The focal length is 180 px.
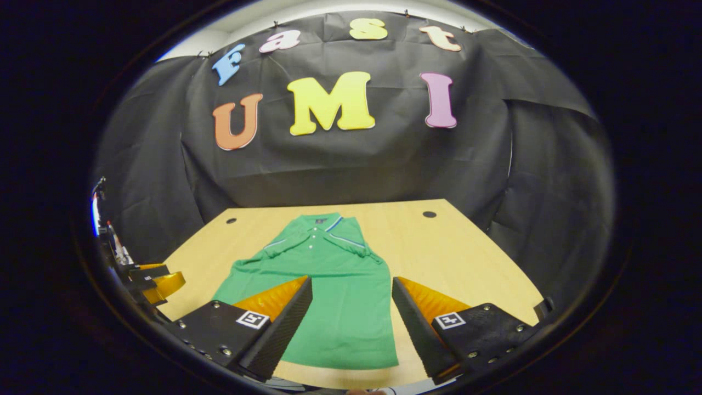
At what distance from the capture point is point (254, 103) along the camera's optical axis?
0.609 m

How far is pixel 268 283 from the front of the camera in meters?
0.347

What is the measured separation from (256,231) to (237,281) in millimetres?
278

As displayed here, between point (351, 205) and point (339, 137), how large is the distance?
0.333m

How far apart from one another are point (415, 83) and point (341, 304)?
3.022ft

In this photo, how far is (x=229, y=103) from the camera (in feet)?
1.938

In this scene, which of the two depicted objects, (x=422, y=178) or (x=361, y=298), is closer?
(x=361, y=298)

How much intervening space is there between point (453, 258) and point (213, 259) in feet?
2.354

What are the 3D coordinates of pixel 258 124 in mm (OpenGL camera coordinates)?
(-424, 400, -648)

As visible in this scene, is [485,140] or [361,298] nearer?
[361,298]

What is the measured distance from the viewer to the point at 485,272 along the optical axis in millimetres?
313

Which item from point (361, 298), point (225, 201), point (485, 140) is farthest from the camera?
point (225, 201)

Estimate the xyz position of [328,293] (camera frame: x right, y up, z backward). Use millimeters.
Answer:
(-50, -222, -330)

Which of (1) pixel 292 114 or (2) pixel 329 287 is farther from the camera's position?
(1) pixel 292 114

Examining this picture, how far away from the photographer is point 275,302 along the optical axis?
9.2 centimetres

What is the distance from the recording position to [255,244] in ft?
1.651

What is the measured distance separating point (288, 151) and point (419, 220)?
2.024 feet

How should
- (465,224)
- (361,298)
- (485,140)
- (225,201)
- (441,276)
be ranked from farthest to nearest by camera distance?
(225,201) > (485,140) > (465,224) > (441,276) > (361,298)

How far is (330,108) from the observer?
630 mm

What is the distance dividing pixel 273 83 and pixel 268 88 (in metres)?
0.035

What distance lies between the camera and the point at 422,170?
2.338 feet

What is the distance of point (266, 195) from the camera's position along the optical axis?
2.537ft

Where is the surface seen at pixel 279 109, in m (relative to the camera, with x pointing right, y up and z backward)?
(-0.318, 0.462, -0.626)
